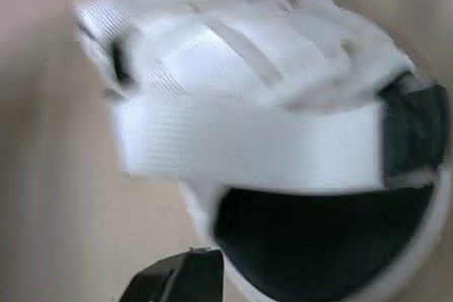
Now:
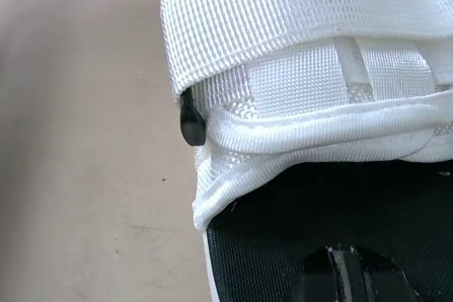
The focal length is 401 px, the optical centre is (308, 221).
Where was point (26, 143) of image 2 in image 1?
[66, 160]
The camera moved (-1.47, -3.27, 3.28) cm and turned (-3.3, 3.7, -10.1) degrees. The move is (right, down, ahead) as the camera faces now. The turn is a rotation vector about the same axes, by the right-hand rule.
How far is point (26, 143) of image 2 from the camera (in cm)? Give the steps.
Same point in image 1: (66, 160)
Lens distortion: small
With the camera's turn undone = (66, 160) rotated by (3.3, -3.7, 10.1) degrees = (43, 87)
Parallax in y = 87 − 143 = -56 px
Pixels from centre = 87 − 221 = -134 px
Depth = (focal length × move down − pixels from centre × move ahead) ÷ parallax = (401 × (-3.27) − (-134) × 3.28) ÷ (-56) = (-1311.27 − (-439.52)) ÷ (-56) = -871.75 ÷ (-56) = 15.6 cm
